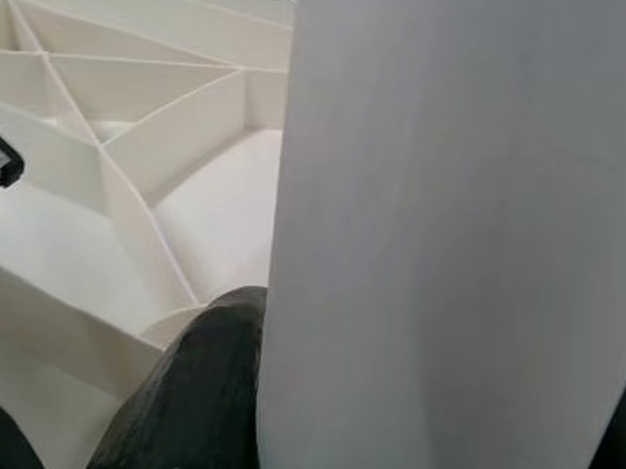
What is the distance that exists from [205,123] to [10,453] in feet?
0.669

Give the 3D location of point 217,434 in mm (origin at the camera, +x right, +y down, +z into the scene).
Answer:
(-9, 19, 56)

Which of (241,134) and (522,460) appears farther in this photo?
(241,134)

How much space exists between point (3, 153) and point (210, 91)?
0.169 metres

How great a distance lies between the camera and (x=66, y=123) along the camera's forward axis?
289mm

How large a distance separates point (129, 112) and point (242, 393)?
28.2 centimetres

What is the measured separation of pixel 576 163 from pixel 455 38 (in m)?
0.016

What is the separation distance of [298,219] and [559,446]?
32mm

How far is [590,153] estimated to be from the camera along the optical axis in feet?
0.172

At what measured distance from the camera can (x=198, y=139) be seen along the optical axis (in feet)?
1.007

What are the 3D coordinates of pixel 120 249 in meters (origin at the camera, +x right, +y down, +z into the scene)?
(-0.081, 0.007, 0.253)

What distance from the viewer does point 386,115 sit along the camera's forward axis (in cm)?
5.6

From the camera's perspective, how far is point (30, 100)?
0.310 meters

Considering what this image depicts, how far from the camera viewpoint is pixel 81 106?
1.027 ft

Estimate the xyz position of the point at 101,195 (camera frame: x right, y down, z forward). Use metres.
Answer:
(-0.091, -0.017, 0.261)

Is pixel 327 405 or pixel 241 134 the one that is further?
pixel 241 134

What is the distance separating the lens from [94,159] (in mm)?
253

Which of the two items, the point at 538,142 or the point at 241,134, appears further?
the point at 241,134

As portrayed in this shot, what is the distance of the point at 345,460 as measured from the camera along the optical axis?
0.054 metres

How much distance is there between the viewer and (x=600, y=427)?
0.177ft
